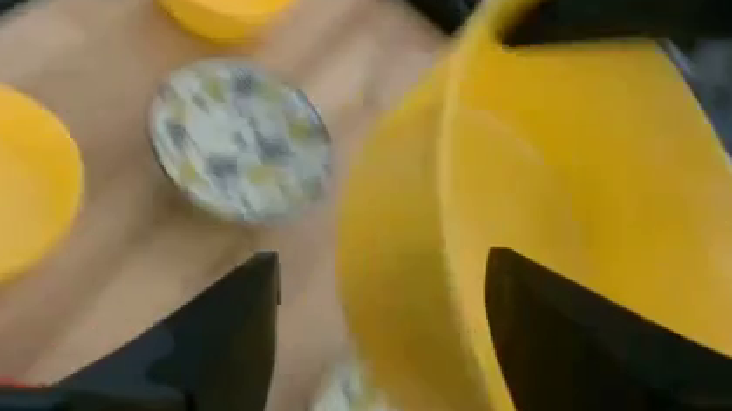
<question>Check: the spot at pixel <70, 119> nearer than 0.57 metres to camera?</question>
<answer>Yes.</answer>
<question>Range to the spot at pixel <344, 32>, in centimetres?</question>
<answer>That's 52.9 centimetres.</answer>
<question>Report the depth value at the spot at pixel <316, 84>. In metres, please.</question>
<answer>The depth is 0.482 metres.</answer>
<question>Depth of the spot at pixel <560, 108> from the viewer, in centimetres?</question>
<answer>Roughly 18.8 centimetres.</answer>
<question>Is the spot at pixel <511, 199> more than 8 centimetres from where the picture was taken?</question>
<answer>Yes.</answer>
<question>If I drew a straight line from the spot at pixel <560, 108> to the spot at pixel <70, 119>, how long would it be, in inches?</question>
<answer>Approximately 12.5 inches.</answer>
